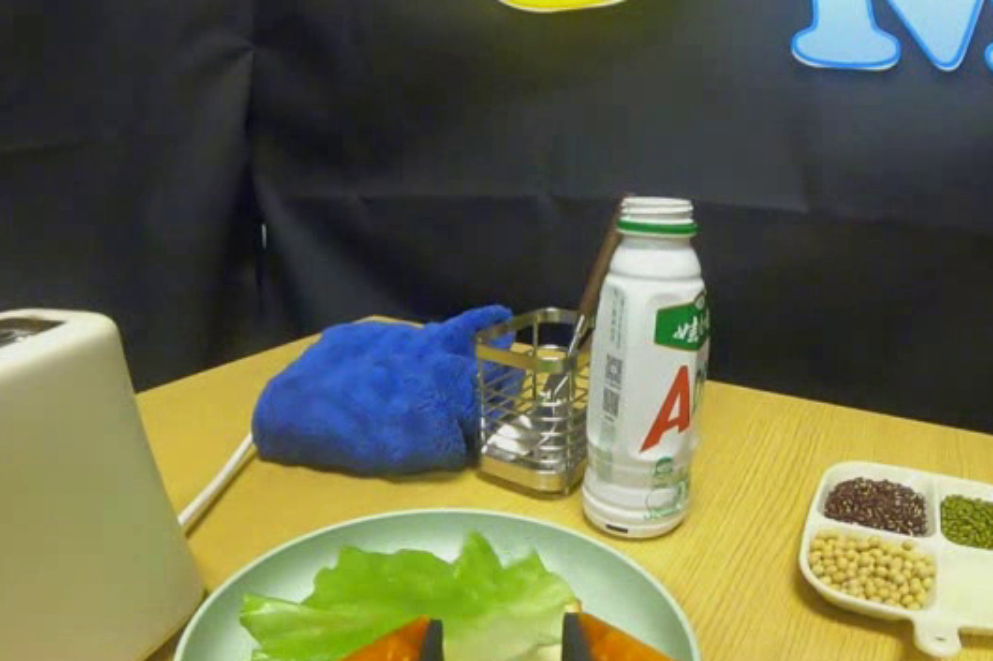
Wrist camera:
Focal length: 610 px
(1) Looking at the white bottle, how wide is it? (Unit: centimetres) Use a full sentence.
Solution: To grasp the white bottle, the gripper must open about 6.0 centimetres.
